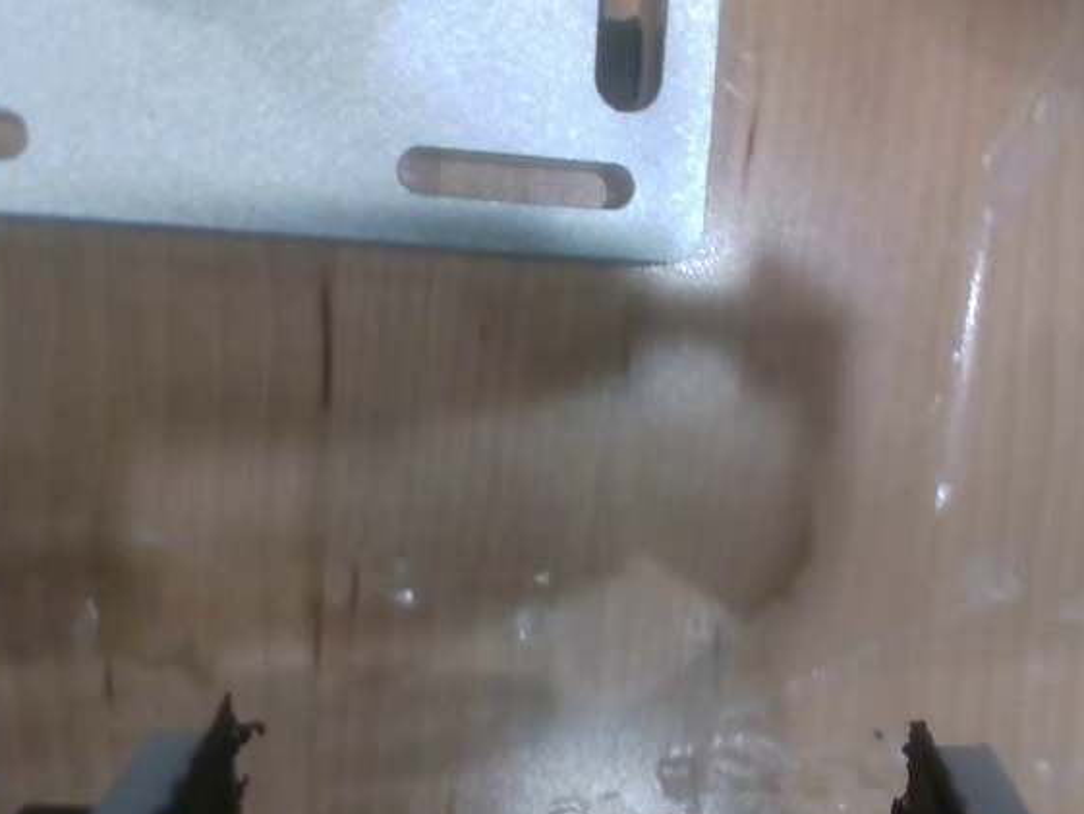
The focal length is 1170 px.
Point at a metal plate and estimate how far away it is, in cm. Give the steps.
Location: (201, 115)
Endpoints: (28, 130), (710, 130)
Apparent span = 710 - 28 = 682 px
Real span ≈ 8.5 cm
Depth = focal length × real span / apparent span = 1170 × 8.5 / 682 = 14.6 cm
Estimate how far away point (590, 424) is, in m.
0.17
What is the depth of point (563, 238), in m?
0.15
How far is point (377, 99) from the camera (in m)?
0.15
